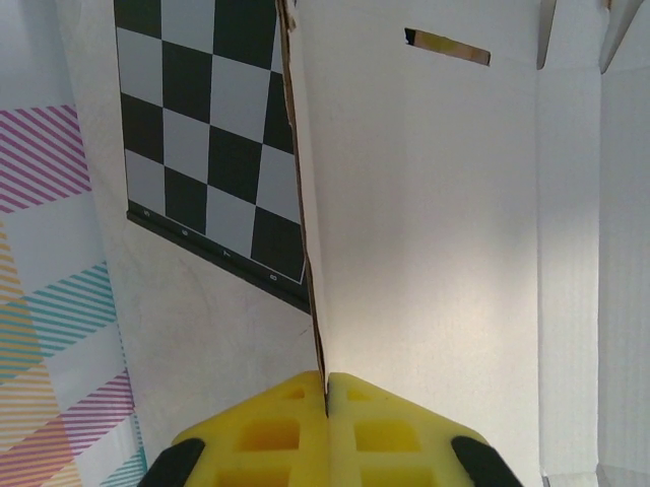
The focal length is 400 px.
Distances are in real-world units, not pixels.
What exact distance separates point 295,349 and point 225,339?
0.081 m

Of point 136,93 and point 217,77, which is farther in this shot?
point 136,93

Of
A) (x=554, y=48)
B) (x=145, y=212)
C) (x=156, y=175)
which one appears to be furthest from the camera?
(x=145, y=212)

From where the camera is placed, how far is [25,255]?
1.236 feet

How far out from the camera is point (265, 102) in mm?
217

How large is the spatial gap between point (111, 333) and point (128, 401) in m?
0.130

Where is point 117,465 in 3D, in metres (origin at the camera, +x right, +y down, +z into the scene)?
(-0.302, 0.328, 0.587)

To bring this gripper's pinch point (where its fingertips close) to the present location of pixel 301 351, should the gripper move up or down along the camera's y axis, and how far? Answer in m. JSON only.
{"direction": "down", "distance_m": 0.056}

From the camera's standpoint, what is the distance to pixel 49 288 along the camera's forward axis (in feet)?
1.338

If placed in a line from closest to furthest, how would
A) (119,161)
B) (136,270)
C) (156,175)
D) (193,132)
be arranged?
1. (193,132)
2. (156,175)
3. (119,161)
4. (136,270)

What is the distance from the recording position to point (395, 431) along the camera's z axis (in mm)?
71

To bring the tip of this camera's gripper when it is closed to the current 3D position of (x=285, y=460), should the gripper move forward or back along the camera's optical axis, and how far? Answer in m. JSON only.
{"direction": "back", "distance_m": 0.033}

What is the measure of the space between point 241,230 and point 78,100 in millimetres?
227

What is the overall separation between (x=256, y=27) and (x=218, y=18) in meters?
0.025

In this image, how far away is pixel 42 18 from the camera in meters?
0.325

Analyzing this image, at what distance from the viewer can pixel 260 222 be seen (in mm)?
252

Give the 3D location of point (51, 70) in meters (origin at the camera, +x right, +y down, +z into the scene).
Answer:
(-0.234, -0.152, 0.343)

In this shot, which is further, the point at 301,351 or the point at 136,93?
the point at 301,351

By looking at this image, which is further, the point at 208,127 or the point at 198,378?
the point at 198,378

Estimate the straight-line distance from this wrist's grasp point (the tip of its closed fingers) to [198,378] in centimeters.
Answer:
38.7

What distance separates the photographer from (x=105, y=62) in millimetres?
323

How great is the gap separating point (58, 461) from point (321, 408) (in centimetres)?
58.1

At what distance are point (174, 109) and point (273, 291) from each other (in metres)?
0.133

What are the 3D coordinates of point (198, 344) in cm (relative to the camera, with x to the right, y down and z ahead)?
(-12.6, 10.3, 41.2)

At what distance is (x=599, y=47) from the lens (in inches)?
6.03

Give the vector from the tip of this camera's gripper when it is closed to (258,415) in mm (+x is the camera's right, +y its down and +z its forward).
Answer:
(-13, -4, -21)

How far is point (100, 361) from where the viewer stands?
1.626 ft
